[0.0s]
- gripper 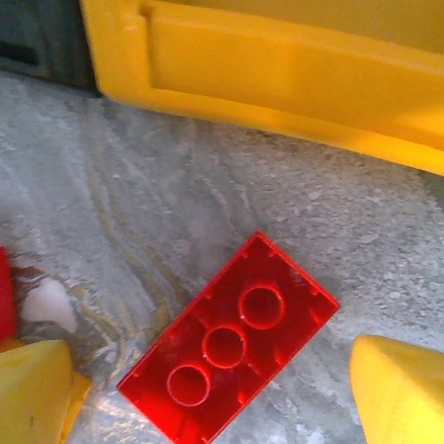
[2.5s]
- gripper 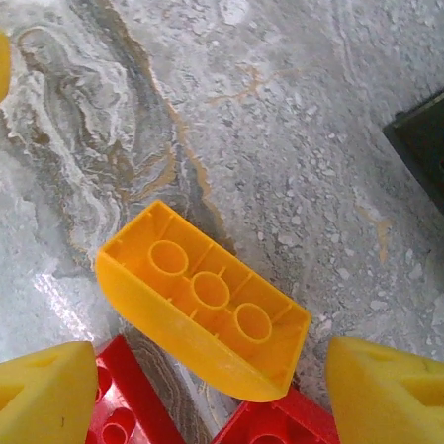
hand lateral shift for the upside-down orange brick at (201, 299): 0.3 centimetres left
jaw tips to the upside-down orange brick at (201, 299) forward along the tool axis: 2.6 centimetres
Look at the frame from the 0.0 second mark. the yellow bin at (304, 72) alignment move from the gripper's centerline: 2.1 centimetres right and 6.3 centimetres up
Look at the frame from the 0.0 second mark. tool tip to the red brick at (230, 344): 2.2 centimetres
